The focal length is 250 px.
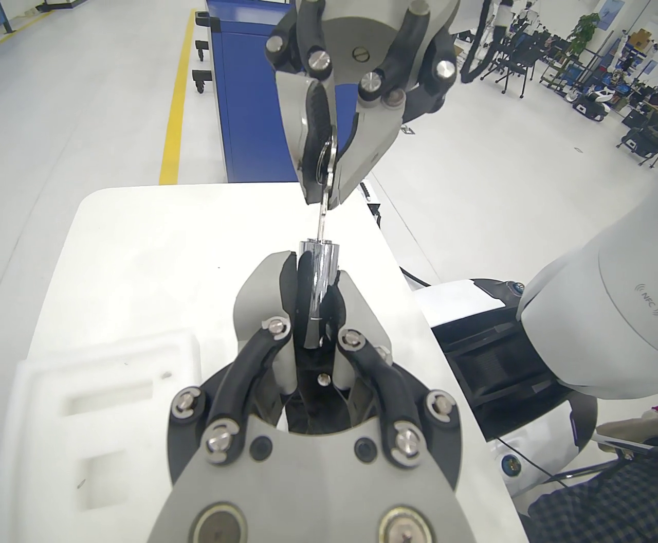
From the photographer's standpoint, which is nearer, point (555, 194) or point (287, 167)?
point (287, 167)

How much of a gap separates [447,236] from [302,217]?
1431 mm

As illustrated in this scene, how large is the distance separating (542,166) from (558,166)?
1.134ft

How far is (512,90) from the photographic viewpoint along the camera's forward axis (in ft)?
13.438

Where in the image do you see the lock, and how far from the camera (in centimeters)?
(319, 280), 10.9 centimeters

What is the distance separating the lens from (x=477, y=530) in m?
0.270

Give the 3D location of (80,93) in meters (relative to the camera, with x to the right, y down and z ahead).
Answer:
(-1.923, -1.496, 1.814)

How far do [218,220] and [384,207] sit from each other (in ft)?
4.624

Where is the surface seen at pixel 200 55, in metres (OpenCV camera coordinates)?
(-1.236, -2.388, 2.510)

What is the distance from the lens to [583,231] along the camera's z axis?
78.39 inches

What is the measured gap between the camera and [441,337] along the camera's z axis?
0.742m

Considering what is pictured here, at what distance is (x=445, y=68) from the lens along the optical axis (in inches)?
3.78

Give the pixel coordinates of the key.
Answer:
[322,218]

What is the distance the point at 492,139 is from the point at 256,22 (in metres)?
3.048

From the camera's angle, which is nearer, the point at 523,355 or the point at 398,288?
the point at 398,288

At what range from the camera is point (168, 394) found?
0.281 meters

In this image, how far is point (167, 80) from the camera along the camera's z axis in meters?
2.117

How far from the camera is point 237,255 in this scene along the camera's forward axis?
0.446 m

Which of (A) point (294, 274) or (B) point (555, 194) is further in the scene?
(B) point (555, 194)
